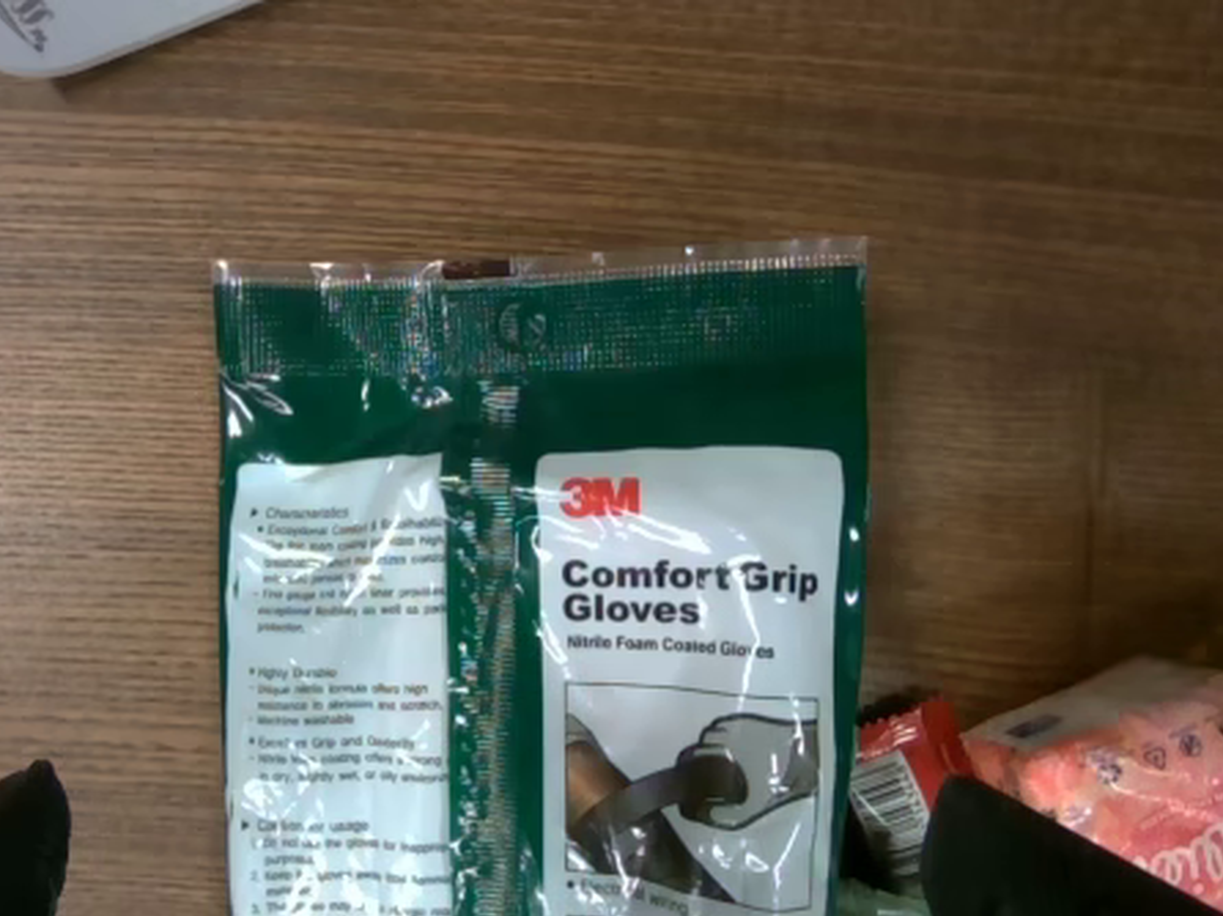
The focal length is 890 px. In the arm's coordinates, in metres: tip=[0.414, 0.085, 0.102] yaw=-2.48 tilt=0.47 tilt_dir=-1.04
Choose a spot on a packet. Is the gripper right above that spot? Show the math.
Packet: at (544, 489)
Going straight down, the gripper lands at: (468, 675)
Error right in the picture ≈ 0.015 m
Error up in the picture ≈ 0.038 m
Picture right, in the arm's axes = (cos(yaw), sin(yaw)) = (cos(-2.48), sin(-2.48)) = (-0.789, -0.614)
Picture up, in the arm's axes = (-sin(yaw), cos(yaw)) = (0.614, -0.789)
Move = error right × picture right + error up × picture up = 0.015 × (-0.789, -0.614) + 0.038 × (0.614, -0.789) = (0.011, -0.039) m
New position = tip + move = (0.414, 0.085) + (0.011, -0.039) = (0.425, 0.046) m
Distance to move = √(0.011² + (-0.039)²) = 0.041 m
Lined up (within 0.02 m)? 0.041 ≥ 0.02, so no
